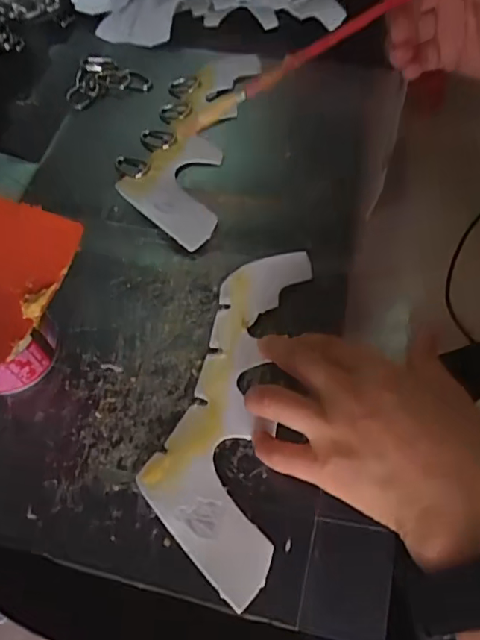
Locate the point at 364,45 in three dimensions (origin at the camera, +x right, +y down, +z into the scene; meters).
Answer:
(0.075, -0.165, 0.328)

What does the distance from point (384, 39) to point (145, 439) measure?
0.922 ft

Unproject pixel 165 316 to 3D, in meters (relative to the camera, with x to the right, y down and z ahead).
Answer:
(-0.051, -0.002, 0.370)

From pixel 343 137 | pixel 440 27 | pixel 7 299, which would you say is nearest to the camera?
pixel 7 299

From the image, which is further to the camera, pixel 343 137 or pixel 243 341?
pixel 343 137

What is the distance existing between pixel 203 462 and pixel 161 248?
16.2cm

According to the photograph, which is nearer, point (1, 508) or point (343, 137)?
point (1, 508)

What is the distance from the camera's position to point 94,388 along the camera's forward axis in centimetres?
34.6

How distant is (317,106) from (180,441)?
0.793 feet

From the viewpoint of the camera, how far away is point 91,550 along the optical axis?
0.966 ft

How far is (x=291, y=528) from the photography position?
30.0cm

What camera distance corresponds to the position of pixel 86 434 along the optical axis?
331 mm

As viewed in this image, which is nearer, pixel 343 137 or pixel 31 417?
pixel 31 417

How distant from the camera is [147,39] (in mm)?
484

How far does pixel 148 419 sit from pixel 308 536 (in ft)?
0.380

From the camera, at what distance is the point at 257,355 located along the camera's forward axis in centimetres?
34.8

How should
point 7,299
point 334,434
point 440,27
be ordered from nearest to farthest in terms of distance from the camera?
point 334,434, point 7,299, point 440,27

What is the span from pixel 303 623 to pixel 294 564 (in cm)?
2.8

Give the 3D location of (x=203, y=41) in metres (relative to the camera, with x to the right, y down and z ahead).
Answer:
(-0.033, -0.252, 0.491)

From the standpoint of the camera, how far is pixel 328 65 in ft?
1.082

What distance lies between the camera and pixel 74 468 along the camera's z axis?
0.322 m

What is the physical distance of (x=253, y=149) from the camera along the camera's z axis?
0.423 m

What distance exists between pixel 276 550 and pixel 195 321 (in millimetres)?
152
